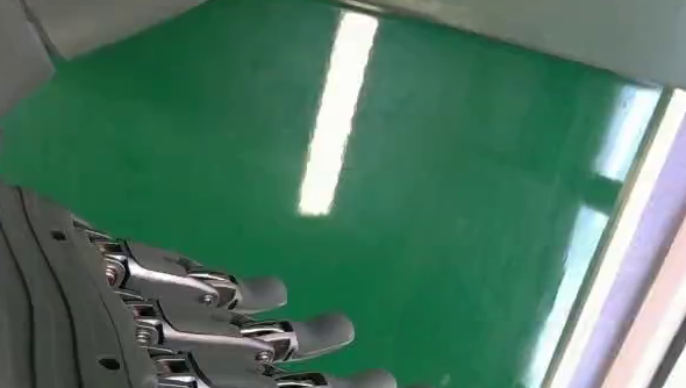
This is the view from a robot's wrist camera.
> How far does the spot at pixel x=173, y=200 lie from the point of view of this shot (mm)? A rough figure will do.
339 millimeters
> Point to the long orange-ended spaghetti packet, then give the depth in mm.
not in the image
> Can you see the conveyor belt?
yes
